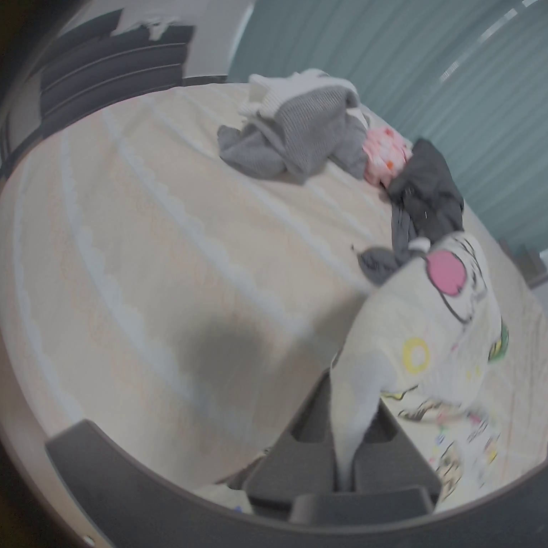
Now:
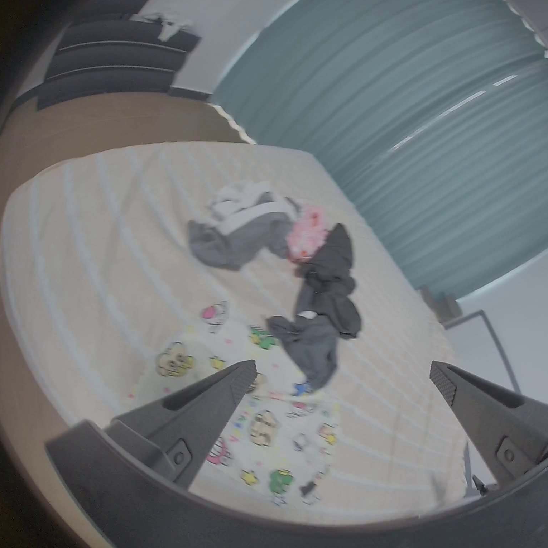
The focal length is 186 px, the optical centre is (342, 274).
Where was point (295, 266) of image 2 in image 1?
[378, 190]
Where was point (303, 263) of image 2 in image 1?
[392, 181]
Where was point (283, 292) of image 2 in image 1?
[373, 219]
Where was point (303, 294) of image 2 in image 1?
[400, 223]
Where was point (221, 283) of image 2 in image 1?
[276, 198]
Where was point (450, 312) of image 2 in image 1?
[534, 267]
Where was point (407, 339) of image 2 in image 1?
[506, 294]
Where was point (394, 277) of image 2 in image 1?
[476, 224]
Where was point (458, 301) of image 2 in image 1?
[541, 254]
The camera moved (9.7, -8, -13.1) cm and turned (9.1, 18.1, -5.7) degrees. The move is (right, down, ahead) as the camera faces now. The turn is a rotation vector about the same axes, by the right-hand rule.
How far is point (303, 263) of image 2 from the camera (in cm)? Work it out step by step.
Match in image 1: (392, 181)
Lens distortion: too large to triangulate
Depth ≈ 46.0 cm
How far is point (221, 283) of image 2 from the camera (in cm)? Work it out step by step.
Match in image 1: (276, 198)
Lens distortion: too large to triangulate
Depth ≈ 29.8 cm
